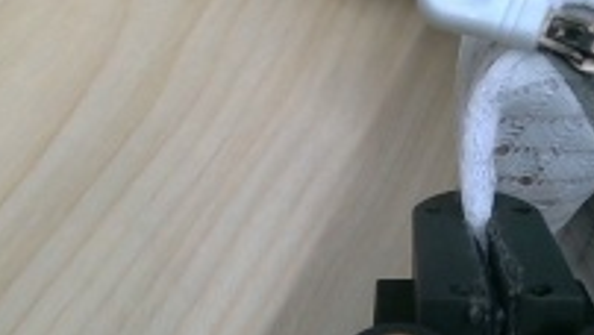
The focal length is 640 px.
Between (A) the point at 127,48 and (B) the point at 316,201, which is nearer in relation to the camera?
(B) the point at 316,201

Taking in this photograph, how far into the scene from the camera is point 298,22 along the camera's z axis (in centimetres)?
16.5

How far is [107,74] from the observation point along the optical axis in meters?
0.16

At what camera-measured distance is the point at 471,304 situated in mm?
73

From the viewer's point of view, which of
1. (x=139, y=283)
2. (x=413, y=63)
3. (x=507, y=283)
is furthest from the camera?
(x=413, y=63)

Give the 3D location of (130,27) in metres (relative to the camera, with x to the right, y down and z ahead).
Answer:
(-0.039, -0.034, 0.167)

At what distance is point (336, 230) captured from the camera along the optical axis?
136 millimetres

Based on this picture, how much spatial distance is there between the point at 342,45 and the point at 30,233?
0.08 meters

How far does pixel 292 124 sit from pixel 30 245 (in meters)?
0.06

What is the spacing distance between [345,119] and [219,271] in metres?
0.04

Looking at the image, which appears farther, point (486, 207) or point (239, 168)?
point (239, 168)

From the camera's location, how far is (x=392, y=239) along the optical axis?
0.440 ft

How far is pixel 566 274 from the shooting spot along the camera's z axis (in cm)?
7.6

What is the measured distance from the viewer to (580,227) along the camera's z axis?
126 mm

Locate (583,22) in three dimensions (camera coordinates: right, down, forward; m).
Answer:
(0.041, -0.021, 0.087)

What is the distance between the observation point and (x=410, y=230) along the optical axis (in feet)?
0.44

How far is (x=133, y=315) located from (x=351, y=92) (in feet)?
0.23

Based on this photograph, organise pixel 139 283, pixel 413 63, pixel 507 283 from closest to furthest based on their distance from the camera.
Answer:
pixel 507 283 → pixel 139 283 → pixel 413 63

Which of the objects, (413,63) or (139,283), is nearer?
(139,283)

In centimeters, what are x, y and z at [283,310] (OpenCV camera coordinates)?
(-0.2, 2.9, 12.9)

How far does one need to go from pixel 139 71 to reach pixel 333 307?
0.07 m

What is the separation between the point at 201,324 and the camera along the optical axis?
0.422 feet

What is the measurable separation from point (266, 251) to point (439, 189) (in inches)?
1.56
